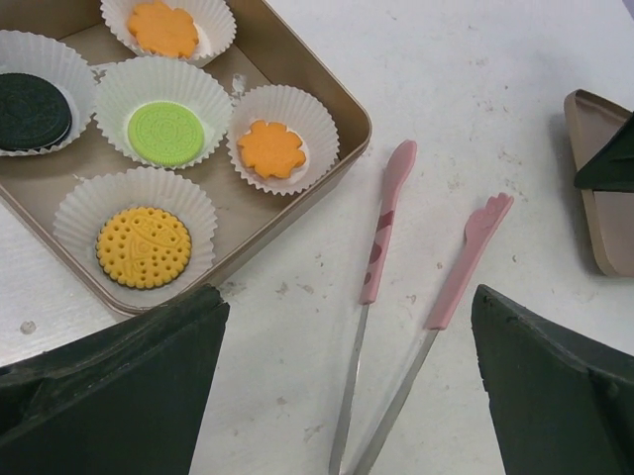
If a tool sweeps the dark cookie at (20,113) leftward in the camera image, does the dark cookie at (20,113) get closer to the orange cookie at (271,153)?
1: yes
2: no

2

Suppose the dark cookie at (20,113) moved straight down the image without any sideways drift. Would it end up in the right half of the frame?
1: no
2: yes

1

